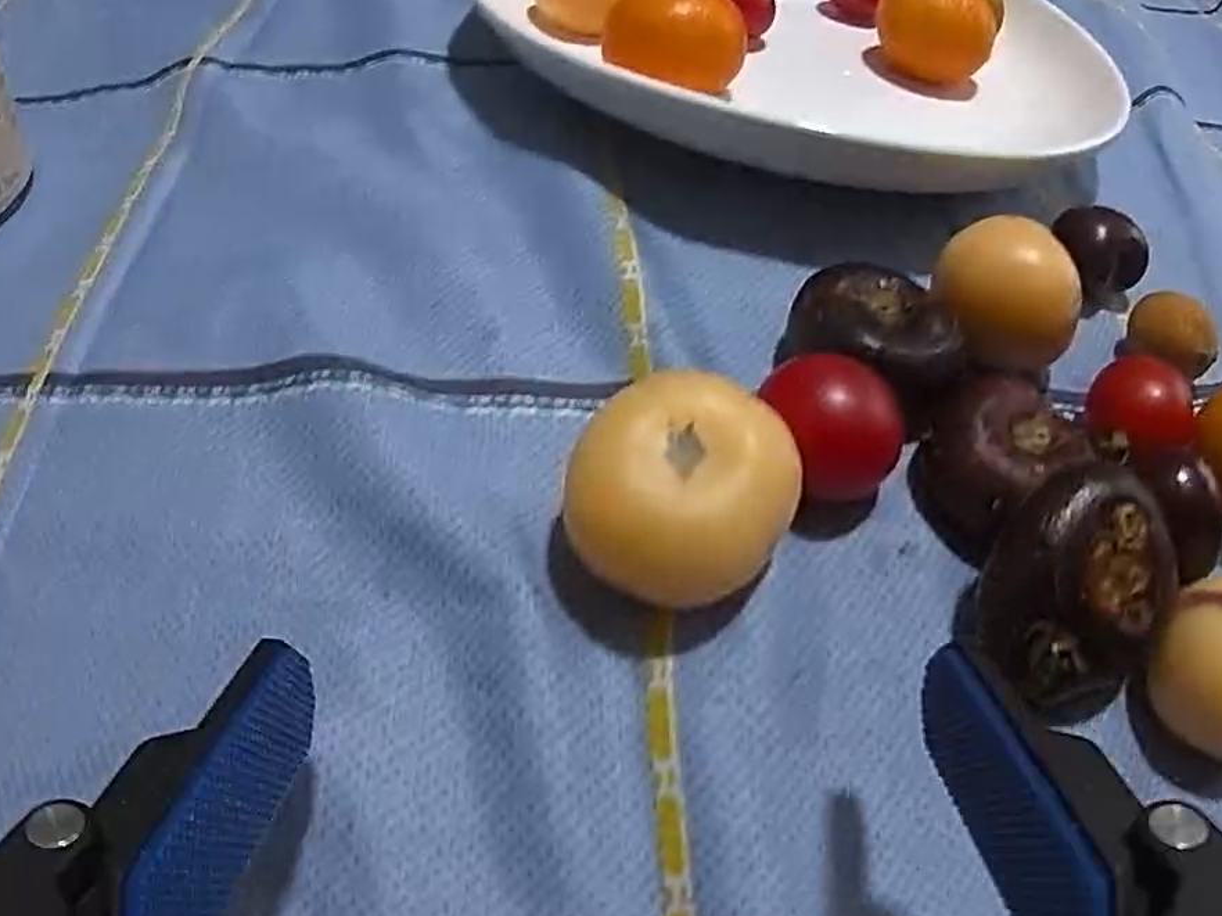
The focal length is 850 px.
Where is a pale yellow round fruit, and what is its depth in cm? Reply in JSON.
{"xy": [685, 478], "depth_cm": 14.3}
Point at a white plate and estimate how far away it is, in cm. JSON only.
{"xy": [1001, 122], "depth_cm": 28.6}
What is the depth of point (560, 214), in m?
0.232
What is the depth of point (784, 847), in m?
0.129
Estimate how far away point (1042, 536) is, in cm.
14.1
